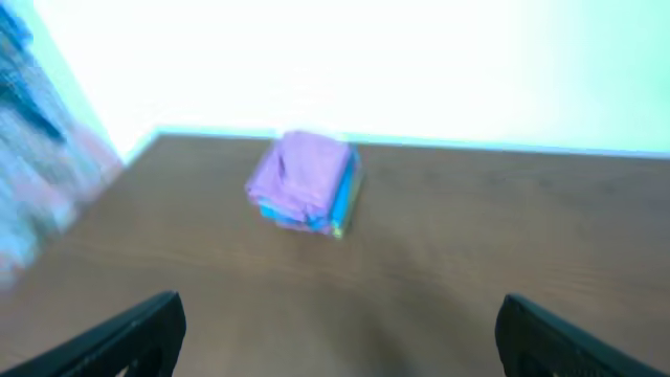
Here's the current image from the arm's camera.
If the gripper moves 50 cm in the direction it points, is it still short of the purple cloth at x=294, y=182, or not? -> no
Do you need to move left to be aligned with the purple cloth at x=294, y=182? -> yes
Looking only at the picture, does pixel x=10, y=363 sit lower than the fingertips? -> yes
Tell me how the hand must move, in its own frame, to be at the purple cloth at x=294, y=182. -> 6.0 cm to the left / 12.5 cm down / 35.1 cm forward
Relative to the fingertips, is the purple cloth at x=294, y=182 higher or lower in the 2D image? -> higher
